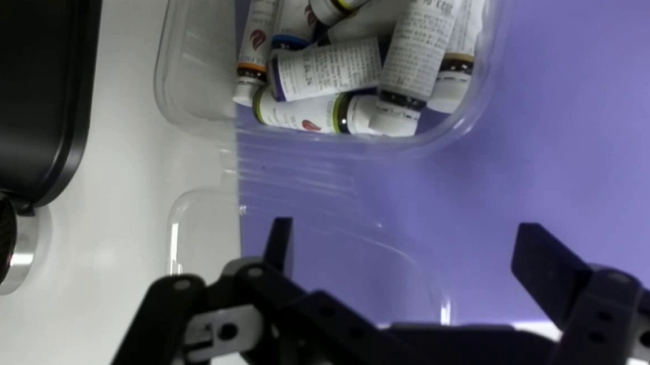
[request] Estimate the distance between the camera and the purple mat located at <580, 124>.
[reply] Estimated at 17.8 centimetres.
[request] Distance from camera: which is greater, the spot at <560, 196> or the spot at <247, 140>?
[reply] Looks like the spot at <247, 140>.
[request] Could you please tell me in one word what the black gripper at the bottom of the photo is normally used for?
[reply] Grasping
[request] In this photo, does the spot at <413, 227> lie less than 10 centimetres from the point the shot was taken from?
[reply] nope
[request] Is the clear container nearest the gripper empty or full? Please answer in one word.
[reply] Empty
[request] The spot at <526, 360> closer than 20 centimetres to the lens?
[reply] yep
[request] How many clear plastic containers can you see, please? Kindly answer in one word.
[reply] Two
